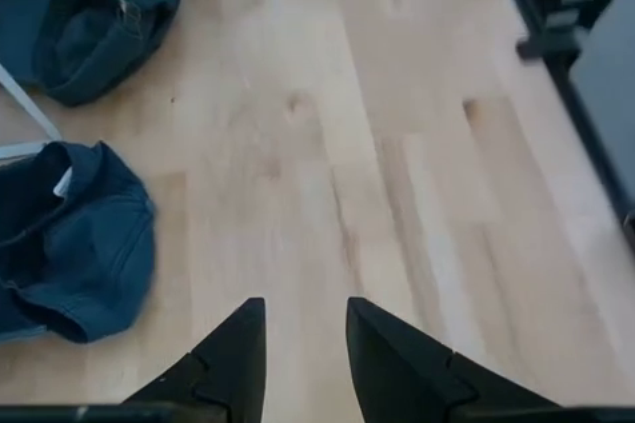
Which way, left or right, should the robot turn its wrist to bring the hat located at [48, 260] to the middle of the picture?
left

Would a gripper entering from the right border of the photo reach the hat sooner than one entering from the left border?
no

